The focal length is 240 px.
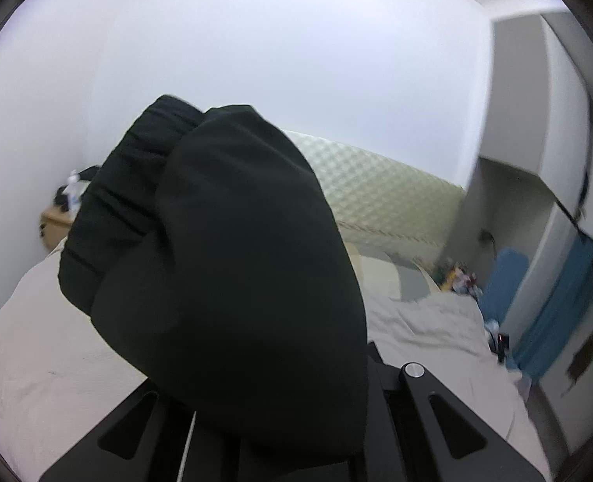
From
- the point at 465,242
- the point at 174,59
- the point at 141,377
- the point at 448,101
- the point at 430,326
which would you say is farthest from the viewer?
the point at 465,242

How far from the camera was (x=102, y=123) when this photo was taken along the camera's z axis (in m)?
0.898

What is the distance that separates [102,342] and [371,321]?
755mm

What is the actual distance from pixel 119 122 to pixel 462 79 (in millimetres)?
1904

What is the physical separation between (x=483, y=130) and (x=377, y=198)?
805mm

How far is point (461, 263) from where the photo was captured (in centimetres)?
127.7

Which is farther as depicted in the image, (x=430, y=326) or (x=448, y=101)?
(x=448, y=101)

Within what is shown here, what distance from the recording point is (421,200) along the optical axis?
3.510 ft

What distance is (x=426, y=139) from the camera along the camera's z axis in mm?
1035

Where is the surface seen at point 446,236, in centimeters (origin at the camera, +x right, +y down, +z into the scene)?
(83.9, -2.6, 115.8)

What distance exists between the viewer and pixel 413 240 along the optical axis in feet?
3.779

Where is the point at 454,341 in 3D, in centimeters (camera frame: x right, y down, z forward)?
(56.4, 35.8, 66.7)

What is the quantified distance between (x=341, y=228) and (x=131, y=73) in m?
1.392

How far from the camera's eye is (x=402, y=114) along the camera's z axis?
985mm

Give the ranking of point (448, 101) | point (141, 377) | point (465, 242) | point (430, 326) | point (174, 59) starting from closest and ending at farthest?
point (141, 377), point (430, 326), point (174, 59), point (448, 101), point (465, 242)

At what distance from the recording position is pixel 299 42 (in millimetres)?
831

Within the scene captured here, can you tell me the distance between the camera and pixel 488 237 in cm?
118.5

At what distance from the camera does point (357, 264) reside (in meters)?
0.904

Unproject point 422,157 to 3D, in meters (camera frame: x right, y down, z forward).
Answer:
(0.655, -0.432, 1.073)

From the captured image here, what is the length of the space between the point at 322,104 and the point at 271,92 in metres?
0.240

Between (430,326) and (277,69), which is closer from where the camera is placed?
(430,326)

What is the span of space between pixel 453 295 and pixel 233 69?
1.409 metres
